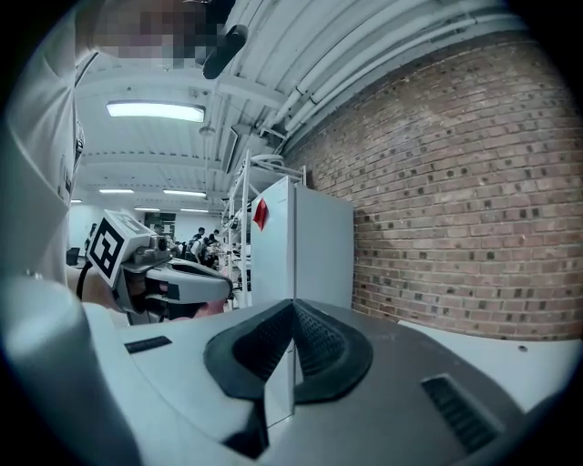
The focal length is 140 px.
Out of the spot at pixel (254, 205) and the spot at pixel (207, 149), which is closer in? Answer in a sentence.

The spot at pixel (254, 205) is closer.

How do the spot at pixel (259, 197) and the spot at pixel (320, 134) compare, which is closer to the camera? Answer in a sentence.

The spot at pixel (259, 197) is nearer the lens.

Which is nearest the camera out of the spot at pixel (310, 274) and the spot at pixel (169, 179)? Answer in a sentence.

The spot at pixel (310, 274) is closest.

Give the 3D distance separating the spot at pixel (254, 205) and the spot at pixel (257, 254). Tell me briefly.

approx 346mm

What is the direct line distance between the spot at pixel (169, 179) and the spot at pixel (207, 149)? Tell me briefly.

Straight line: 2046mm.

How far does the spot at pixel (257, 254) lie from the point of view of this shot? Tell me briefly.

Approximately 879mm.

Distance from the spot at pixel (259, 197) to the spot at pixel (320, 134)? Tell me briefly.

Roughly 1068mm in a straight line.

